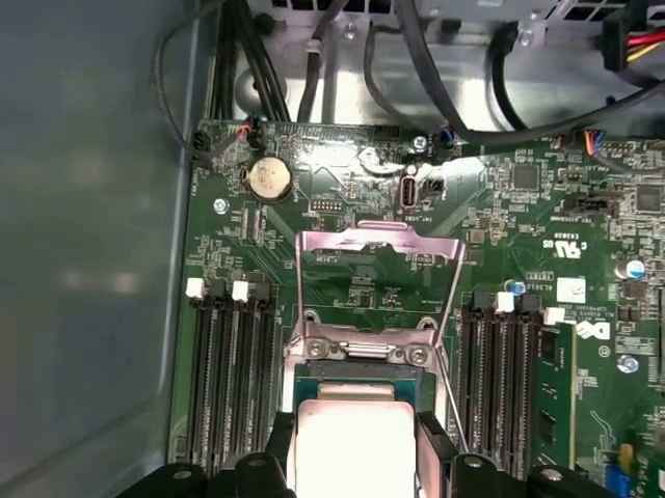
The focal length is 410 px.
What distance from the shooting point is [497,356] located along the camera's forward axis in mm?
187

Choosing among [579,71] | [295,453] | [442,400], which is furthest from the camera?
[579,71]

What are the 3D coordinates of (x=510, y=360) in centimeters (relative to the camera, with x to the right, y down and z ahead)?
(8.1, 4.9, 18.6)

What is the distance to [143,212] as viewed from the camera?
164 millimetres

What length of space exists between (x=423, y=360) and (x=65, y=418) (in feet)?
0.452

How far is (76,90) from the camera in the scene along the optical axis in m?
0.119

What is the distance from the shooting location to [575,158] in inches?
7.72

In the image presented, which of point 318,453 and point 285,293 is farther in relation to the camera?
point 285,293

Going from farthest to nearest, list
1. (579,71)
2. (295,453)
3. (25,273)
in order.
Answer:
(579,71)
(295,453)
(25,273)

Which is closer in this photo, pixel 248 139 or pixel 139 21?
pixel 139 21

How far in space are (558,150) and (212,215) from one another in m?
0.171

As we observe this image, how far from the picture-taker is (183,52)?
18.9cm

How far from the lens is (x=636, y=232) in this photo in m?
0.192

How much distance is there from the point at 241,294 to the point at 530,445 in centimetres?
14.5

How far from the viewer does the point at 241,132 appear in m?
0.183

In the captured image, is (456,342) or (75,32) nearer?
(75,32)

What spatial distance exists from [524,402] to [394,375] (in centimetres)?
7.3

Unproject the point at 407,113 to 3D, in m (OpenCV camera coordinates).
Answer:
(0.039, -0.073, 0.214)

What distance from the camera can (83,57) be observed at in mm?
121

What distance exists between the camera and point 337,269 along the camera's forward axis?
0.196 meters

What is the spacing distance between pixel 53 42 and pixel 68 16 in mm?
11

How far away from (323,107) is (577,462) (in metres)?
0.211

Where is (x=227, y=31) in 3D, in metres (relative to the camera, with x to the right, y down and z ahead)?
(-0.057, -0.120, 0.221)
